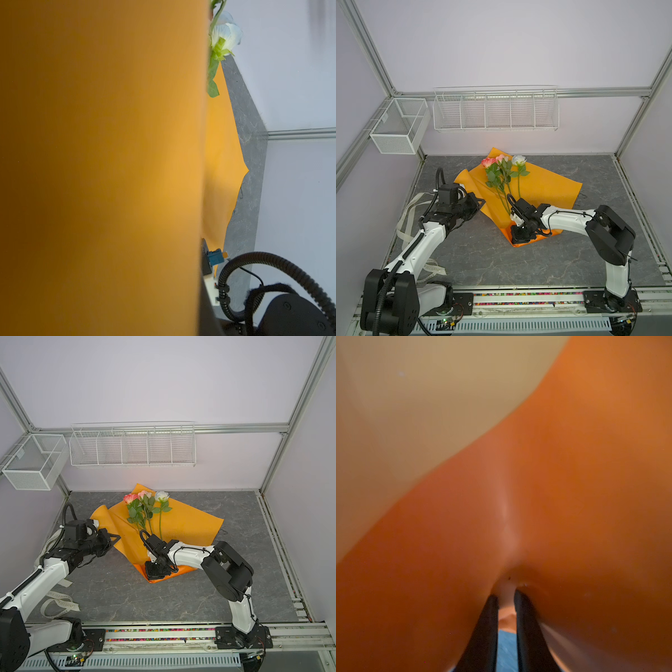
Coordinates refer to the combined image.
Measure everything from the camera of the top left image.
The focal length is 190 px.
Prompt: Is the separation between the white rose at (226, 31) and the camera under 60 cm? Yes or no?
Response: Yes.

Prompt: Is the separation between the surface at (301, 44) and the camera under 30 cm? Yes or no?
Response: No.

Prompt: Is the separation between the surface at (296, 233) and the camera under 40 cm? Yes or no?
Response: No.

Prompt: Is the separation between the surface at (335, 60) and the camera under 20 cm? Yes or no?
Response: No.

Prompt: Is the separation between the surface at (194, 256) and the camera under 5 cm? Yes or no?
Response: No.

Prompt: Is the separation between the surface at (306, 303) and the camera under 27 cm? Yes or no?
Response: Yes.

